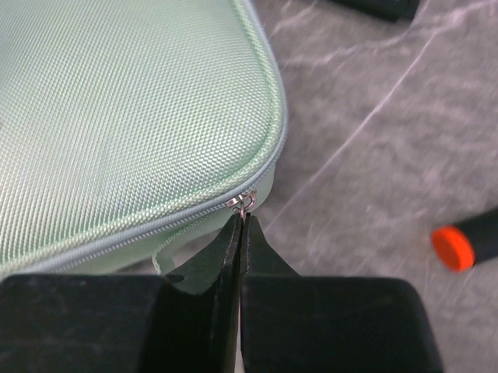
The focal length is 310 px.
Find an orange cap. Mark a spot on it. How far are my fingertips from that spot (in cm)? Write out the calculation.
Where the fingertips would meet: at (244, 222), depth ≈ 14.9 cm
Orange cap: at (454, 249), depth ≈ 21.4 cm
Ahead = object depth - fingertip depth = 21.4 - 14.9 = 6.5 cm
Right of the fingertips ≈ 14.6 cm
Down from the fingertips ≈ 2.7 cm
Straight-line distance = √(ahead² + right² + down²) = √(6.5² + 14.6² + 2.7²) = 16.2 cm
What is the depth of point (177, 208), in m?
0.14
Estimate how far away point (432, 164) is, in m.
0.25
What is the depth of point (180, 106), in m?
0.15
